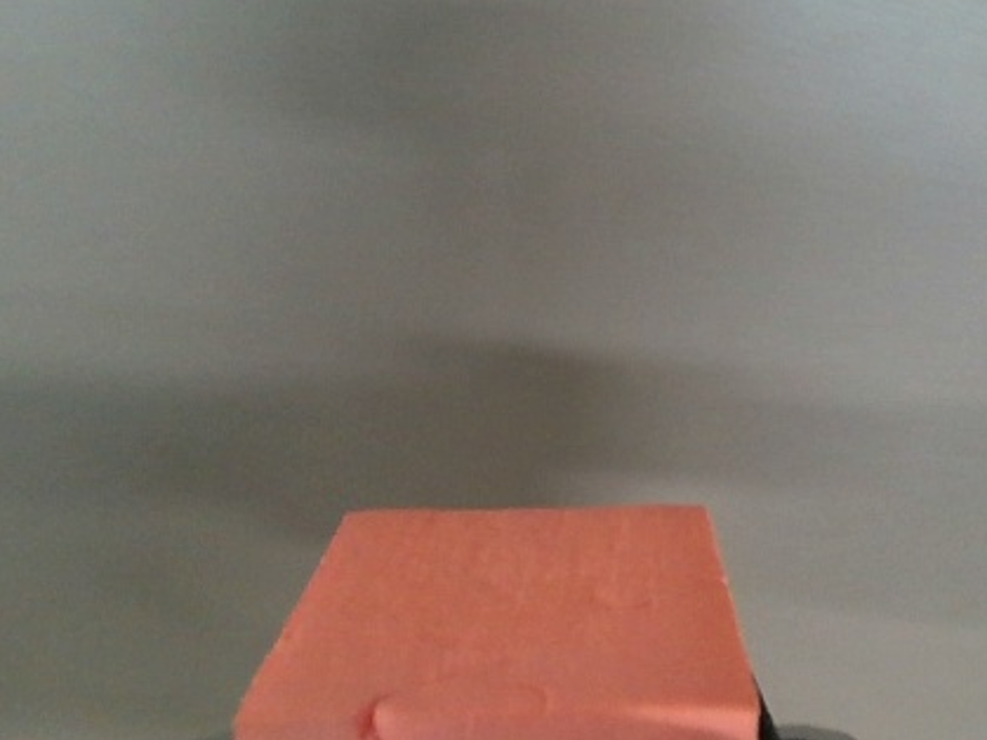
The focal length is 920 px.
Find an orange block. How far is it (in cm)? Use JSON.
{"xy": [498, 708], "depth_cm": 9.8}
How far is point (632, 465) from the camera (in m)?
0.248
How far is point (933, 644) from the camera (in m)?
0.260
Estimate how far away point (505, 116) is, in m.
0.219
